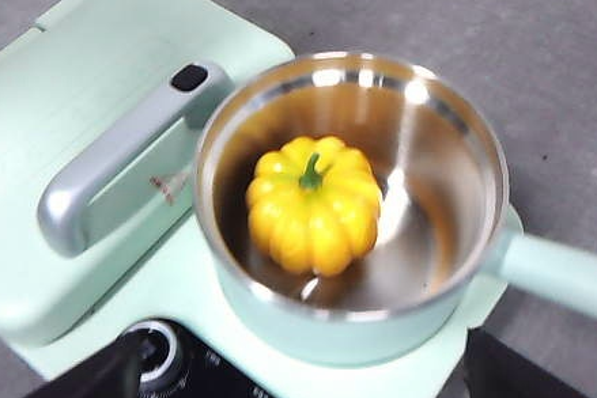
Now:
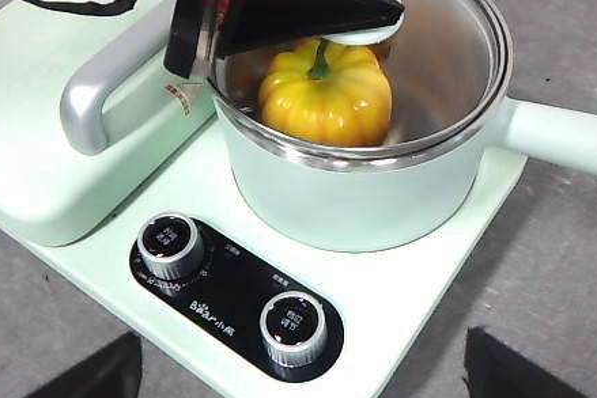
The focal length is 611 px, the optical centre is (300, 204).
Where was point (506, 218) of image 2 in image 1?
[494, 312]
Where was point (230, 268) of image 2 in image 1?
[209, 379]
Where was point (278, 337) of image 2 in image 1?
out of view
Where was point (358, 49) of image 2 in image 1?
[351, 154]
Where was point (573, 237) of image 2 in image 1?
[560, 337]
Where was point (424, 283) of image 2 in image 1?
out of view
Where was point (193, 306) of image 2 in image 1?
out of view
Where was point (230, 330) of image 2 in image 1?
out of view
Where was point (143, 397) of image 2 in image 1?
out of view
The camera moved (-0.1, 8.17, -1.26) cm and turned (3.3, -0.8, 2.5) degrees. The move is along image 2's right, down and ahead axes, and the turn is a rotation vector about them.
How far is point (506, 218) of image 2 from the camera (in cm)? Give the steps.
Same point in image 1: (494, 312)
Lens distortion: small
With the camera's turn undone = (494, 312) rotated by (-3.3, 0.8, -2.5) degrees = (511, 340)
Shift in y = 340 - 218 = 122 px
Pixels from centre = 340 - 204 = 136 px
Depth = (focal length * move down - pixels from centre * move ahead) / shift = (611 * 8.17 - 136 * (-1.26)) / 122 = (4991.87 - (-171.36)) / 122 = 5163.23 / 122 = 42.3 cm
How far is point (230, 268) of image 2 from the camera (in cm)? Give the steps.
Same point in image 1: (209, 379)
Lens distortion: small
With the camera's turn undone = (209, 379) rotated by (-3.3, 0.8, -2.5) degrees = (225, 421)
Shift in y = 421 - 268 = 153 px
Pixels from centre = 421 - 204 = 217 px
Depth = (focal length * move down - pixels from centre * move ahead) / shift = (611 * 8.17 - 217 * (-1.26)) / 153 = (4991.87 - (-273.42)) / 153 = 5265.29 / 153 = 34.4 cm
